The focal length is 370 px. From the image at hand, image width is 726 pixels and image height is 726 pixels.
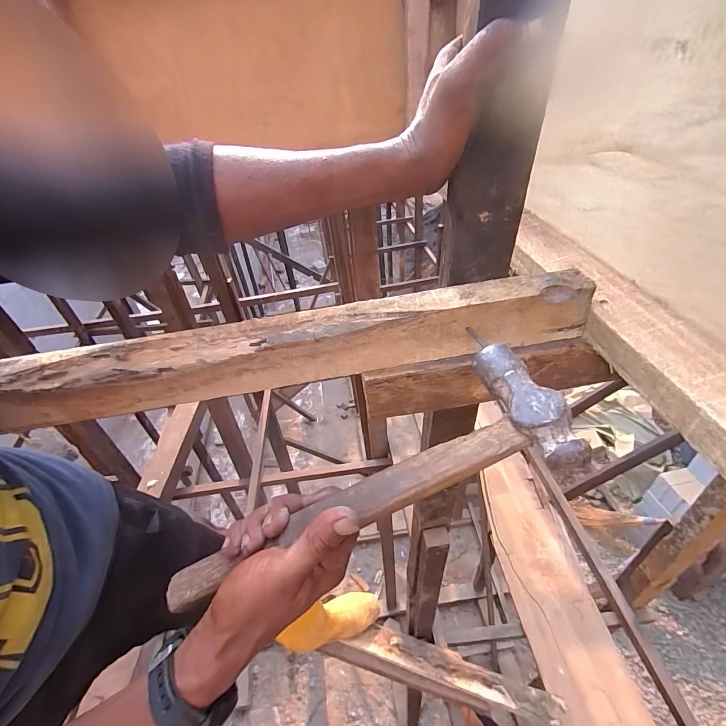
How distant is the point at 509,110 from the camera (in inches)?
10.59

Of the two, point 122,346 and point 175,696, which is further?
point 122,346

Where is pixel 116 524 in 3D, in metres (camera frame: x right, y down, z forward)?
(-0.325, 0.213, 0.494)

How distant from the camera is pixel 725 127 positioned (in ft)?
0.862

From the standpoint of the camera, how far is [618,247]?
38.2cm

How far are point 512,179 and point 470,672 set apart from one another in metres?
1.100

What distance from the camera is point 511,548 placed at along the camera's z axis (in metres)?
1.245

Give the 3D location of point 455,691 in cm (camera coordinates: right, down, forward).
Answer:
(22.7, 80.5, 91.7)

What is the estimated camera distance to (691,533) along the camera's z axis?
0.853 metres

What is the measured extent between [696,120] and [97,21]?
81.2 cm

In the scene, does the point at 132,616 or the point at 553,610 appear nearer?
the point at 132,616

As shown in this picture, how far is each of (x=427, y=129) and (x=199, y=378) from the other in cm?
28.0

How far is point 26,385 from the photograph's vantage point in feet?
1.067

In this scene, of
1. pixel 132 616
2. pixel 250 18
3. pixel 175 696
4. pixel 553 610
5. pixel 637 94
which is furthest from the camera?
pixel 553 610

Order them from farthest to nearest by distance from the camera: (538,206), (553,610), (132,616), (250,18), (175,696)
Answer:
(553,610)
(250,18)
(132,616)
(538,206)
(175,696)

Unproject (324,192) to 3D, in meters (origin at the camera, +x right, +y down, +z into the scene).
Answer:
(-0.031, -0.137, 0.301)

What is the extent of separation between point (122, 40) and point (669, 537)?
59.77 inches

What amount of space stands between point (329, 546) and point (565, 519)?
1.380 m

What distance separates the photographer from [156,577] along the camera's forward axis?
57.4cm

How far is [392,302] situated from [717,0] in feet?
0.981

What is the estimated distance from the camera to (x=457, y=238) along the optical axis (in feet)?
1.106

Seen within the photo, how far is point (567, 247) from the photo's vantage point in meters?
0.439

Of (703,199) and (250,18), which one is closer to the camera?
(703,199)
